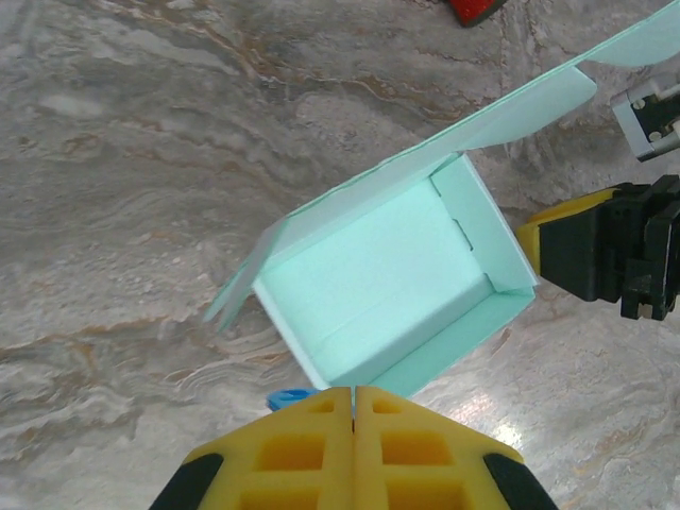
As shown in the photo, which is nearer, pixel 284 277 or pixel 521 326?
pixel 284 277

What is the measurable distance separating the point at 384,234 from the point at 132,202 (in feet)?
0.530

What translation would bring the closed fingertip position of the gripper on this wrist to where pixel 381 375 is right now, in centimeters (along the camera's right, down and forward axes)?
(2.3, 4.4, 18.3)

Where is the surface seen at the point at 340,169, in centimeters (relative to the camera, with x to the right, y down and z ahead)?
(-0.3, -6.0, 28.9)

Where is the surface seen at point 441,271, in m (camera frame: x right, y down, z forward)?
(0.068, 0.011, 0.297)

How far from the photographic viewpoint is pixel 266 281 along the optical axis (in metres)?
0.265

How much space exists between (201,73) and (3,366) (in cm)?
20.7

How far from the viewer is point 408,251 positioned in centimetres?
29.2

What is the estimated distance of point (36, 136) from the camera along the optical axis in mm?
243

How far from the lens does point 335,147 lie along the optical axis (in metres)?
0.290

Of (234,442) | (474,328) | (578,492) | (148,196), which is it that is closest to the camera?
(234,442)

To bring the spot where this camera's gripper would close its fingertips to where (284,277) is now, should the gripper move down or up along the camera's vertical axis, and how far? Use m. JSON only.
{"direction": "up", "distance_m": 0.021}

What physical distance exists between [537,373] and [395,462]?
10.95 inches

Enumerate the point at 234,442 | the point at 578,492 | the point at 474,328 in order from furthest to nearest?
the point at 578,492 → the point at 474,328 → the point at 234,442

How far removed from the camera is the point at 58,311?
0.236 meters

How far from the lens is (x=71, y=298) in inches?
9.38

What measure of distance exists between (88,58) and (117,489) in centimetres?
25.6

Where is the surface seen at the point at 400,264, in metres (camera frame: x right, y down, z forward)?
(0.038, 0.006, 0.290)

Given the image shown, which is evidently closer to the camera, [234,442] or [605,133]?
[234,442]

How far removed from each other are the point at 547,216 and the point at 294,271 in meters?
0.185

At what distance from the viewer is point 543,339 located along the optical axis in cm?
31.5

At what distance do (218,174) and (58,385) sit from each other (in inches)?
5.99

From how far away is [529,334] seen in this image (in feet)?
1.023

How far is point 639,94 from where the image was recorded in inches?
8.58

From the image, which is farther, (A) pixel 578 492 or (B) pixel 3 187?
(A) pixel 578 492

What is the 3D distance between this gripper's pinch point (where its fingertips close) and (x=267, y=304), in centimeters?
13.9

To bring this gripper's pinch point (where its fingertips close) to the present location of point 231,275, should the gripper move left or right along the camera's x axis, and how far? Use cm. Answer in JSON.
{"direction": "left", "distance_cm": 7.3}
